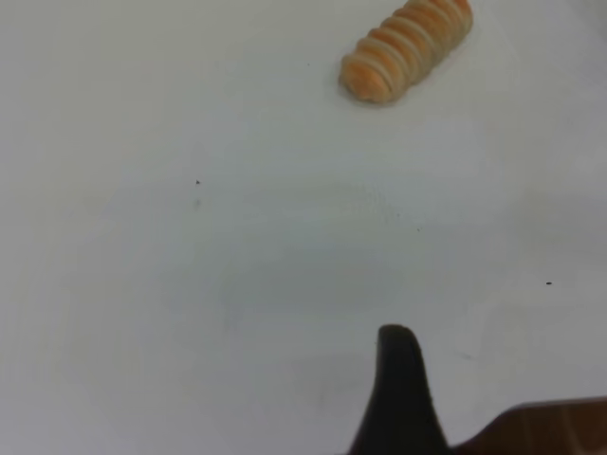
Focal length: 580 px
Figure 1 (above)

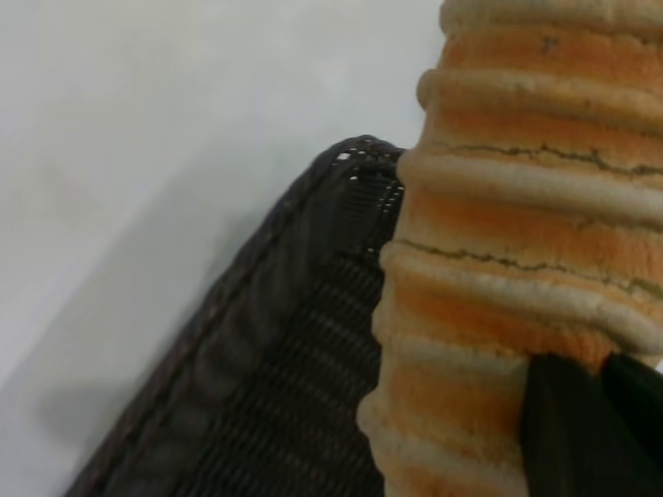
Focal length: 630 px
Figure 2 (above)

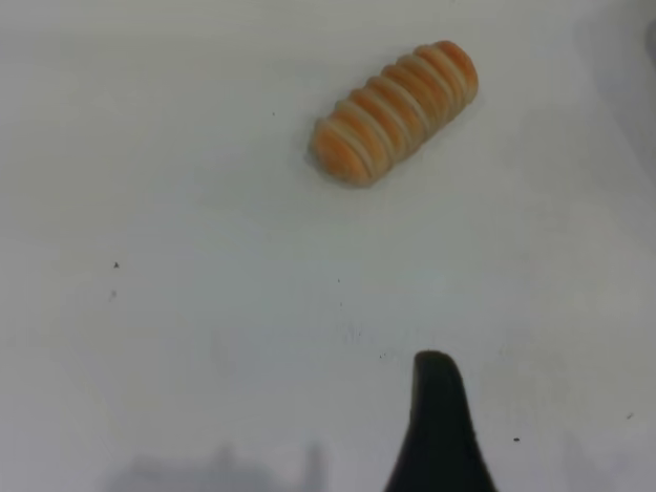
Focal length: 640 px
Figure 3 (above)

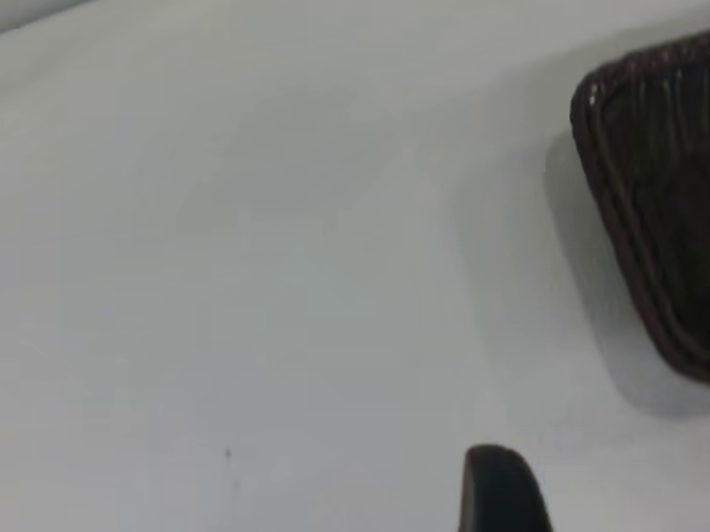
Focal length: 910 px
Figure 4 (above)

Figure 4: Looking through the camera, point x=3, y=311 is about 632 mm away.
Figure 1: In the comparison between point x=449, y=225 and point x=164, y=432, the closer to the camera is point x=164, y=432.
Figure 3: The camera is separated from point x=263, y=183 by 475 mm.
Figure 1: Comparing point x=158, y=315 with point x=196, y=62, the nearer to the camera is point x=158, y=315.
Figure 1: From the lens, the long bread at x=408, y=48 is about 515 mm away.
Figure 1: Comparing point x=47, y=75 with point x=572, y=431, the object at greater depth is point x=47, y=75.
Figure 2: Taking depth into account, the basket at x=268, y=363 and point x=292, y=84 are 196 mm apart.
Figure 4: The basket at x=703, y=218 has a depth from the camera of 572 mm.
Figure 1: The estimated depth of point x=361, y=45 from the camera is 523 mm.
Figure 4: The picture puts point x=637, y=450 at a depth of 547 mm.
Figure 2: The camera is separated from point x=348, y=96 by 452 mm.
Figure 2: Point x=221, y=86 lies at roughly 425 mm from the camera.
